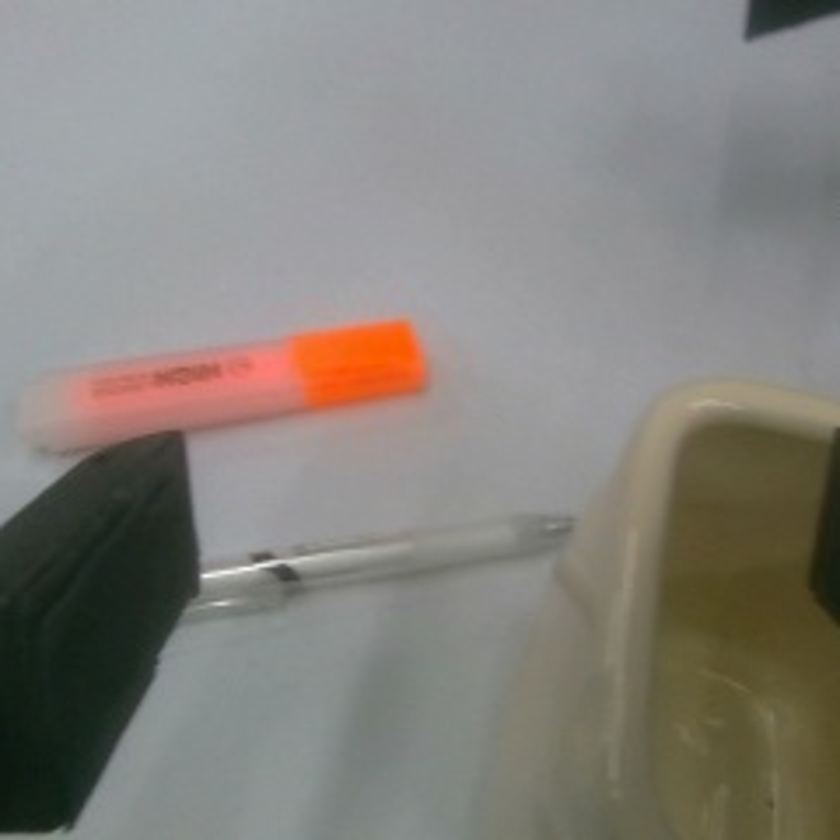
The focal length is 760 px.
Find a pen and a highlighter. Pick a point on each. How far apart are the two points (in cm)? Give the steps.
Pen: at (253, 582), depth ≈ 19.9 cm
Highlighter: at (103, 404), depth ≈ 21.7 cm
Gap in the image plane ≈ 6.7 cm
Depth gap = 21.7 − 19.9 = 1.8 cm
Total distance = √(gap in the image plane² + depth gap²) = √(6.7² + 1.8²) = 6.9 cm
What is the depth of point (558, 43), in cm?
38.0
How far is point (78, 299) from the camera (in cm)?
25.6
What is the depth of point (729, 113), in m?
0.36
